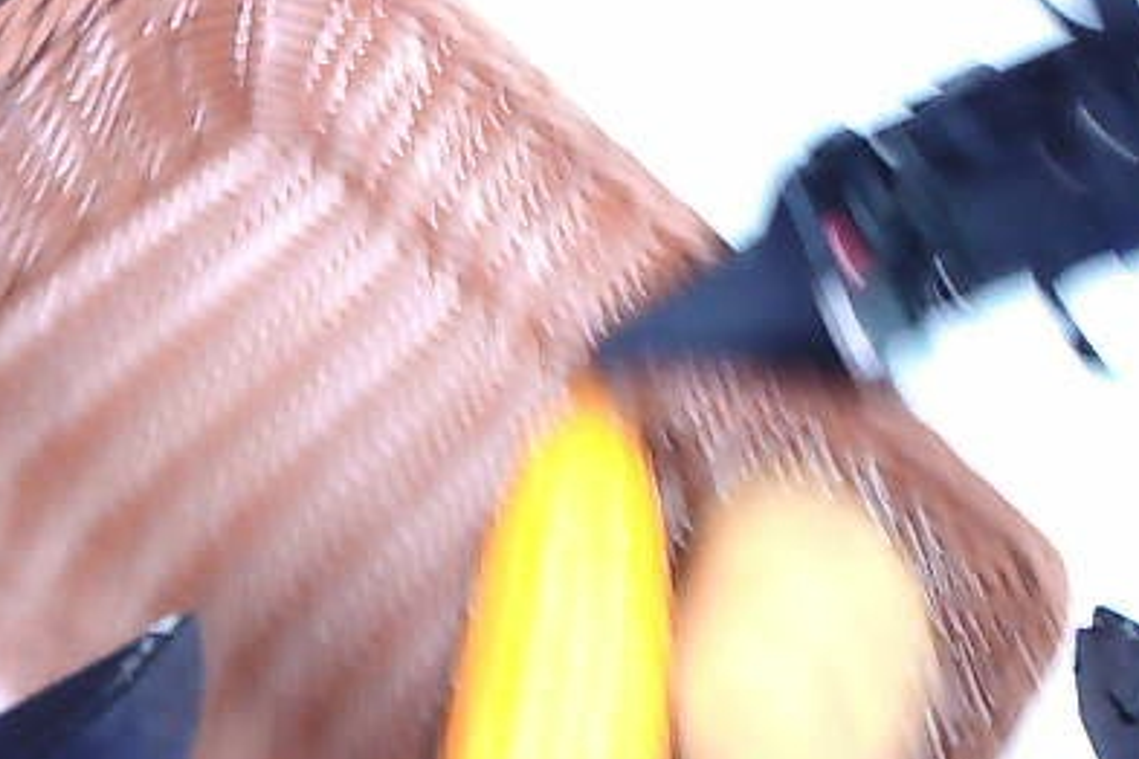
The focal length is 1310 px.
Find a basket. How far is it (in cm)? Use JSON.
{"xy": [163, 334], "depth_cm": 37.6}
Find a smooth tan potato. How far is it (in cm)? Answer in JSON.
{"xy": [804, 664], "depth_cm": 31.4}
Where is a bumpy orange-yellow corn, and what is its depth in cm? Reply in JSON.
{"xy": [552, 693], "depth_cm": 29.0}
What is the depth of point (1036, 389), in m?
0.518
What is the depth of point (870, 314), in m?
0.285
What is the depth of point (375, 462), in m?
0.376
